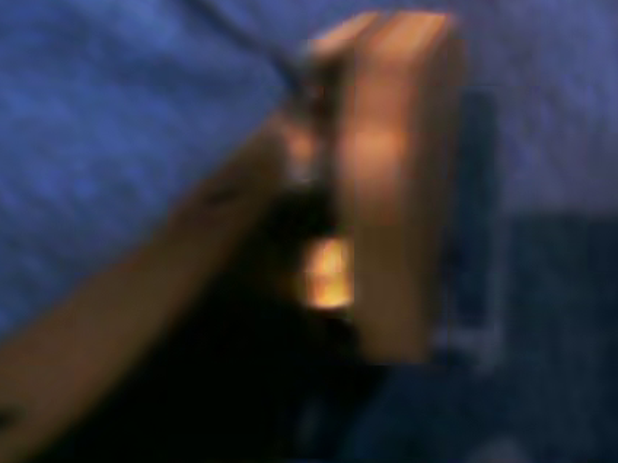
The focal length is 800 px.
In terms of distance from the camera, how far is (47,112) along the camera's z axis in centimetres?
17.1

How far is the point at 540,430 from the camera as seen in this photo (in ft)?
0.43

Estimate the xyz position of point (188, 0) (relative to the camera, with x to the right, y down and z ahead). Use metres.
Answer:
(-0.021, -0.042, 0.155)

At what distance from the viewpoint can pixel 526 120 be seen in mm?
130

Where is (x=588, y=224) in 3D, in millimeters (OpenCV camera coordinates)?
(46, -1, 128)

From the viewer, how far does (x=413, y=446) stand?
13.8 centimetres

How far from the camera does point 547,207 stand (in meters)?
0.13

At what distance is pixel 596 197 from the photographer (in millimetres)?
127

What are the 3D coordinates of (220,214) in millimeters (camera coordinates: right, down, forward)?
(-8, -2, 90)

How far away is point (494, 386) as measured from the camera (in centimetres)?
13.4

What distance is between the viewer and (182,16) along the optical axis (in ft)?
0.51

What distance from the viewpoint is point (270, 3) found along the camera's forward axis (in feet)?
0.48
